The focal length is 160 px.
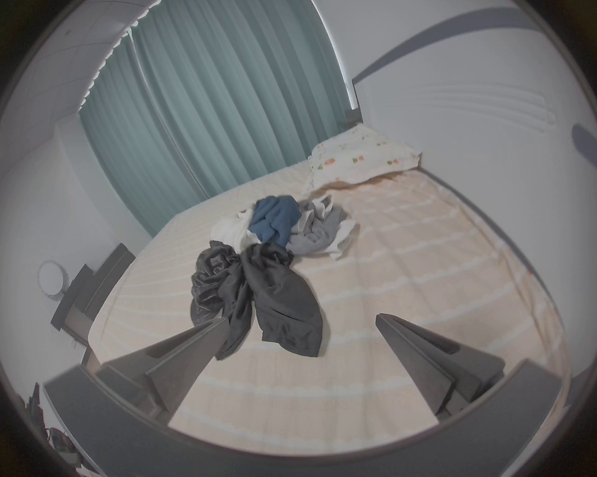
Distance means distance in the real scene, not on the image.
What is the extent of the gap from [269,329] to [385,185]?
0.557 m

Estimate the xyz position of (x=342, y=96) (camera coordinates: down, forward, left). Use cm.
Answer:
(-121.7, 106.7, -38.1)

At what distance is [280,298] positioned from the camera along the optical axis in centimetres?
27.6

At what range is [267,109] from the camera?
1149 mm

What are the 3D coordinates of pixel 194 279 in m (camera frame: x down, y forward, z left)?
(0.107, 0.371, 0.272)

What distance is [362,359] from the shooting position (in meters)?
0.187

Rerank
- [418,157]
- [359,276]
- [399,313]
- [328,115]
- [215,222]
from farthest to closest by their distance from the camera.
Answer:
[328,115] > [215,222] > [418,157] > [359,276] > [399,313]

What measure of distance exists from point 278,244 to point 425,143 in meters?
0.553

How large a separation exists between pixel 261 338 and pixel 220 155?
170.6cm

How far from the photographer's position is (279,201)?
36.0cm

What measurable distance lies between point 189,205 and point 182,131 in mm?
920

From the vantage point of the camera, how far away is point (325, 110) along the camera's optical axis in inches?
46.09

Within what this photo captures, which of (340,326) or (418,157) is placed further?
(418,157)

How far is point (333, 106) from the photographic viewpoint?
1146 millimetres

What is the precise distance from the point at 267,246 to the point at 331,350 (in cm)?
24.2

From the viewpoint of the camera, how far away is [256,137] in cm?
130.9

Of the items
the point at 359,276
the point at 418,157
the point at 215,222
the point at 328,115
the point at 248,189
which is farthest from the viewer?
the point at 328,115

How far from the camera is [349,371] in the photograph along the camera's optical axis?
0.595ft

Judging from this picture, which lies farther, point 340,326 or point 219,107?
point 219,107

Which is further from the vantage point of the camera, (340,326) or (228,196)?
(228,196)

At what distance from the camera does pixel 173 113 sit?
3.568ft

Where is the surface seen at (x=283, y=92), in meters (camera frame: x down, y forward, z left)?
(-1.230, 1.055, 0.119)

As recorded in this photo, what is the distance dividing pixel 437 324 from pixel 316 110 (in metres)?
1.601
